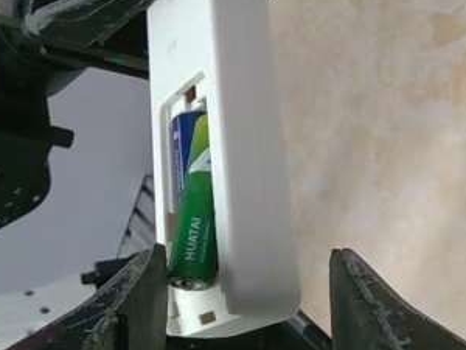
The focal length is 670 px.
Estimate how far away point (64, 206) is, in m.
0.78
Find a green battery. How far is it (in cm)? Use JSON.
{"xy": [194, 262], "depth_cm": 15.4}
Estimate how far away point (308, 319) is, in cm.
53.4
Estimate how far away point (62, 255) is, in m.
0.80
